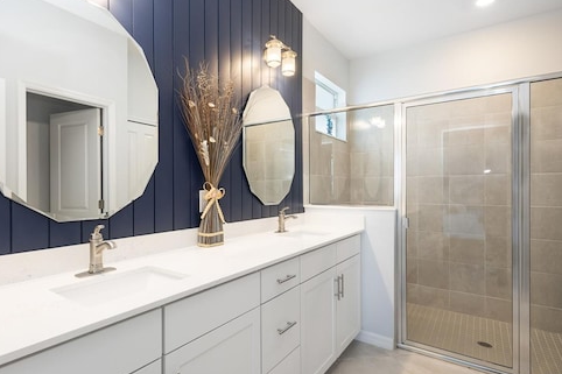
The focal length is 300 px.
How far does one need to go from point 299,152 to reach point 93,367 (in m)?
2.21

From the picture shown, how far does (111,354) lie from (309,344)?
1.18m

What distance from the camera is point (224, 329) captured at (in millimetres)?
1075

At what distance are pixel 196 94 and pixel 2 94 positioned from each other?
84cm

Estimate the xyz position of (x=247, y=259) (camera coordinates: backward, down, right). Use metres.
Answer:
(-1.34, 0.32, -0.16)

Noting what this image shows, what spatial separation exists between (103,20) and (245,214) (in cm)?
133

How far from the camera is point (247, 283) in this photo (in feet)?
3.89

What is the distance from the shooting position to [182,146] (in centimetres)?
157

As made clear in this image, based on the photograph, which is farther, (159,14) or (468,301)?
(468,301)

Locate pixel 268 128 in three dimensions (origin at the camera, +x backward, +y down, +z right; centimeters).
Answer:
(-229, -44, -11)

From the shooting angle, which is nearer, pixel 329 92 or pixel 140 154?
pixel 140 154

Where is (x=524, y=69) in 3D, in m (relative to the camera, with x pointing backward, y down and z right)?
(-2.99, -1.05, 2.14)

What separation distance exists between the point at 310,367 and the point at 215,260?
0.87m

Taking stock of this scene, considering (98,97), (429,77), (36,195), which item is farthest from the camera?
(429,77)

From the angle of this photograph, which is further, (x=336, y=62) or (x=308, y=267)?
(x=336, y=62)

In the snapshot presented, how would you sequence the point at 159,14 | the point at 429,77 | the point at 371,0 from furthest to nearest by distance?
the point at 429,77 → the point at 371,0 → the point at 159,14

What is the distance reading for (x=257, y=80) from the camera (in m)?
2.17

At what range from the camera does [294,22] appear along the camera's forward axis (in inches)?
105

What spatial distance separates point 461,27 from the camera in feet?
10.3

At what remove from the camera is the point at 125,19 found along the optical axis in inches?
50.6

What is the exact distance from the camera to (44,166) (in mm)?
1006

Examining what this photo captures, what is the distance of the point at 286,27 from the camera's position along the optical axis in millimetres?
2543

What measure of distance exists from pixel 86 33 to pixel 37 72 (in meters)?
0.27
